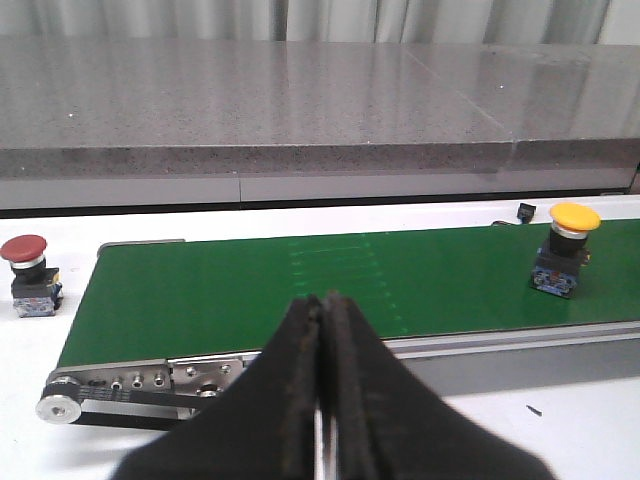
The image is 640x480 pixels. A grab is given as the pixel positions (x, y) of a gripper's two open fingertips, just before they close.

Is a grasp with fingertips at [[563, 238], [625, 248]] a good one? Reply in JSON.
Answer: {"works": false, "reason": "finger_hits_object"}

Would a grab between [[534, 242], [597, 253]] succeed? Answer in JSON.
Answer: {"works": true}

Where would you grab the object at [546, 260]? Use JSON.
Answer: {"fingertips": [[528, 236], [603, 256]]}

